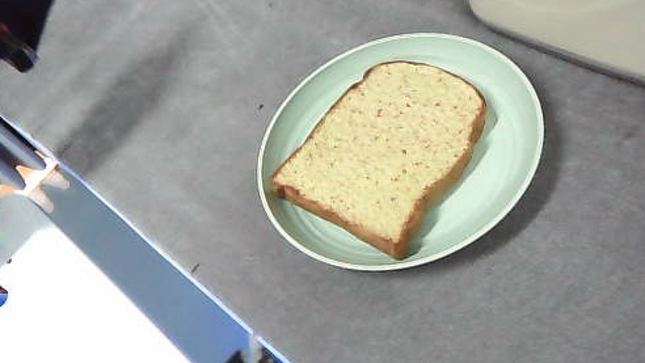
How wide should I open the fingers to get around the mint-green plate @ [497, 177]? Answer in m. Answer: Approx. 0.197 metres.
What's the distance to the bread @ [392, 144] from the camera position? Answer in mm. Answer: Approx. 420 millimetres.
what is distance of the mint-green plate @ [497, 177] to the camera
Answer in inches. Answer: Approx. 15.8 inches.
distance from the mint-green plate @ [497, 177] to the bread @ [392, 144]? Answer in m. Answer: Approx. 0.073 metres.
